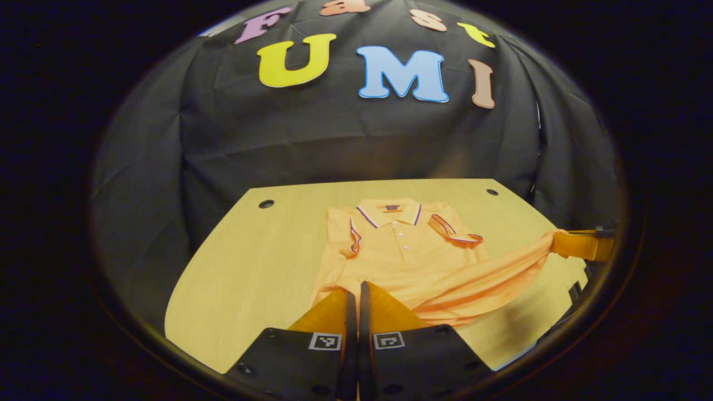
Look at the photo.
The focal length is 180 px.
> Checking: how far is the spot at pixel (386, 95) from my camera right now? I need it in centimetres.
55.2 cm
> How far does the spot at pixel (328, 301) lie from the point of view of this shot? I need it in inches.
4.4 in
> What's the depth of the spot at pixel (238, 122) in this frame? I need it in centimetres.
55.0 cm
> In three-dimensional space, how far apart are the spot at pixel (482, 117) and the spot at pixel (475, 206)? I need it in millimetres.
453 mm
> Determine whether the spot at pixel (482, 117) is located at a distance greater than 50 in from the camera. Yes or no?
No
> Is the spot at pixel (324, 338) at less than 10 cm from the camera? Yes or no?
Yes
